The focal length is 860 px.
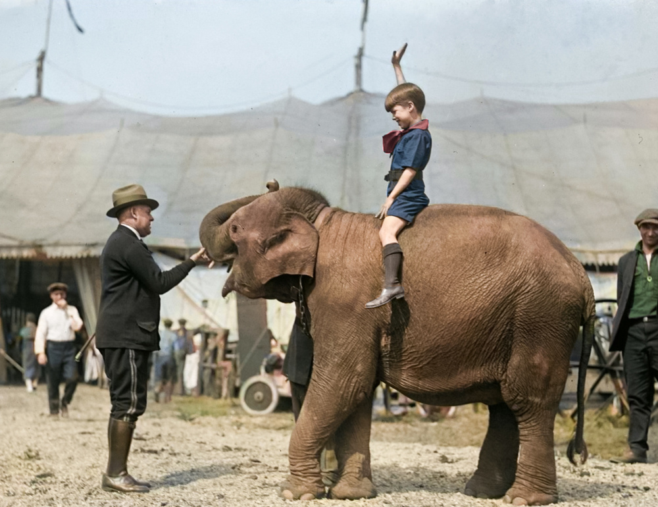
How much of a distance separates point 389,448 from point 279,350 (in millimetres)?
4829

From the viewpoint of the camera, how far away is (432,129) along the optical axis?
15547mm

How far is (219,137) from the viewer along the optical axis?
16391 mm

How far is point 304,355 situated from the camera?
21.2 feet

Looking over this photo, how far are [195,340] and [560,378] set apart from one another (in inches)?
387

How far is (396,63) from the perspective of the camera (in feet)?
21.4

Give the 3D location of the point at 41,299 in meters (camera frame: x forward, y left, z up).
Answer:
(18.92, 6.33, -1.01)

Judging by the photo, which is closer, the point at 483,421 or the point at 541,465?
the point at 541,465

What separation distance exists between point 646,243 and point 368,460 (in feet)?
14.4

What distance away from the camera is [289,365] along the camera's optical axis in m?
6.56

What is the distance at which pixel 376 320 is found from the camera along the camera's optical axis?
19.1 ft

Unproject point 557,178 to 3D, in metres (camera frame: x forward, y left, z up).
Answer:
(14.70, -3.92, 1.28)

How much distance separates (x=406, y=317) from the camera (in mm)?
5820

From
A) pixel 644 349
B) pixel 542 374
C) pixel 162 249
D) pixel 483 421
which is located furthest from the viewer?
pixel 162 249

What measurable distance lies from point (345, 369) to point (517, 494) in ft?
4.76

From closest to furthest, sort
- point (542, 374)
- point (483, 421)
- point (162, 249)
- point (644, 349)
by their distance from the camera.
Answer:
point (542, 374)
point (644, 349)
point (483, 421)
point (162, 249)

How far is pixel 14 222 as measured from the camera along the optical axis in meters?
16.1

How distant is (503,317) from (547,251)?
56 centimetres

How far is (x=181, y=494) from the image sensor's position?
6.25 meters

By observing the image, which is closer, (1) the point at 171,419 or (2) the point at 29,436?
(2) the point at 29,436

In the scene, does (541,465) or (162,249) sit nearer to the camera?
(541,465)

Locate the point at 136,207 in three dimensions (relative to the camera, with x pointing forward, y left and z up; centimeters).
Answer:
(661, 148, 35)

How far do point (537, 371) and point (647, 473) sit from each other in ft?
8.73
